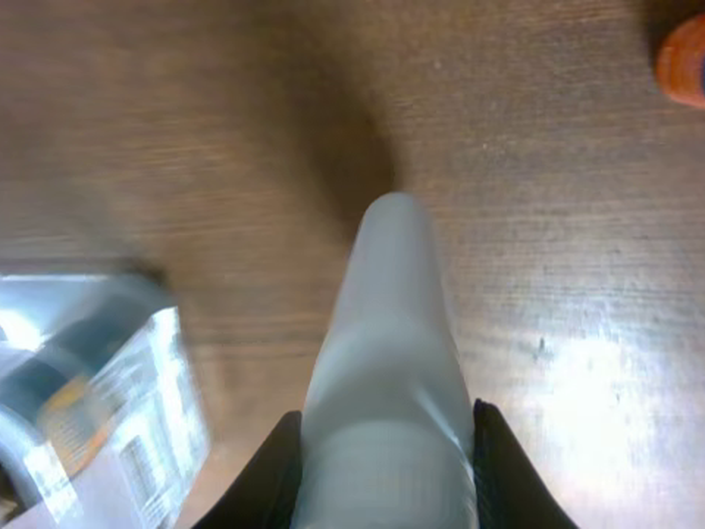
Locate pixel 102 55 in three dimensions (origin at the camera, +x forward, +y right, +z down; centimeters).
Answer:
(18.3, -9.6, -8.0)

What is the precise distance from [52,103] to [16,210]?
0.185 ft

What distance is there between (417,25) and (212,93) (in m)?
0.08

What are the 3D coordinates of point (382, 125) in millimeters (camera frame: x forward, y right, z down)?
(179, 11, -52)

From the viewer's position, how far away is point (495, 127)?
0.571ft

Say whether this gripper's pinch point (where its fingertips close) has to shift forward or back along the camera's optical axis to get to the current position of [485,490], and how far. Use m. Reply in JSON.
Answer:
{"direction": "back", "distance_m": 0.024}

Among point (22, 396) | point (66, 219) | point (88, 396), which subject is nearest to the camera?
point (22, 396)

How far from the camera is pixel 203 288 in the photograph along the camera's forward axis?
22.1 cm

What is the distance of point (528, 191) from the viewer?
182 mm

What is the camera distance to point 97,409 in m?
0.17

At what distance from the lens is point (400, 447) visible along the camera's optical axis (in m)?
0.08

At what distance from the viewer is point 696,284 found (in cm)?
18.9

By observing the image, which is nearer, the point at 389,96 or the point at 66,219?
the point at 389,96

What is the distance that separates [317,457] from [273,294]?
0.14m

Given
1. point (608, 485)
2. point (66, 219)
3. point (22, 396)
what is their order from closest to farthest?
point (22, 396) → point (66, 219) → point (608, 485)

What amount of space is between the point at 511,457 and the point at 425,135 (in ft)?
0.43

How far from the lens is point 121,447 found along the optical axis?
17.6cm

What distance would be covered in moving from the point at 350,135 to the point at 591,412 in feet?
0.55

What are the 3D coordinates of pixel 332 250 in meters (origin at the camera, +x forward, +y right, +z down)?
(0.204, -0.008, -0.006)

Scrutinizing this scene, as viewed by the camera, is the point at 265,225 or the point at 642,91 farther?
the point at 265,225

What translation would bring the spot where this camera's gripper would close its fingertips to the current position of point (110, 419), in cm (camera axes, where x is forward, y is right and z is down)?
(7.6, -8.8, 2.1)

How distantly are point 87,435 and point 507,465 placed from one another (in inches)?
5.62

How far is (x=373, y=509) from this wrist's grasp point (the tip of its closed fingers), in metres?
0.02

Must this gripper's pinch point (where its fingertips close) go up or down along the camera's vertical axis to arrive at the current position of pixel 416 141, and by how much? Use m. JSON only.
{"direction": "up", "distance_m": 0.081}

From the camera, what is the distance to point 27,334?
248 millimetres

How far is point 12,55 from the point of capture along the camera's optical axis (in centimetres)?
18.7

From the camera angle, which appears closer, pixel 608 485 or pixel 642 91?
pixel 642 91
